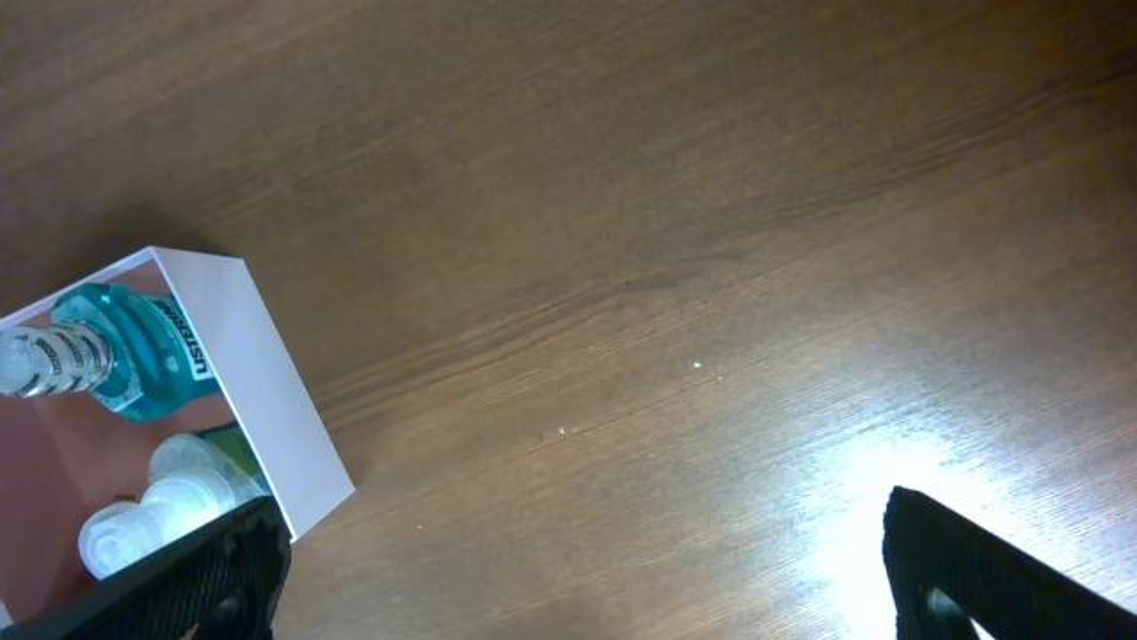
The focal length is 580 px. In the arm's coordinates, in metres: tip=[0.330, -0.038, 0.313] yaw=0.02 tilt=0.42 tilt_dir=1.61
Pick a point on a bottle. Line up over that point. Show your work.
Bottle: at (116, 349)
Spot straight below the gripper: (570, 363)
Offset right in the picture ≈ -0.227 m
Offset up in the picture ≈ 0.018 m
Picture right, in the arm's axes = (cos(yaw), sin(yaw)) = (cos(0.02), sin(0.02)) = (1.000, 0.020)
Picture up, in the arm's axes = (-sin(yaw), cos(yaw)) = (-0.020, 1.000)
Move = offset right * picture right + offset up * picture up = -0.227 * (1.000, 0.020) + 0.018 * (-0.020, 1.000) = (-0.227, 0.013) m
New position = tip + move = (0.330, -0.038) + (-0.227, 0.013) = (0.103, -0.025) m
Distance to move = sqrt((-0.227)^2 + 0.013^2) = 0.227 m
Lined up before the move (within 0.02 m)? 0.227 >= 0.02, so no
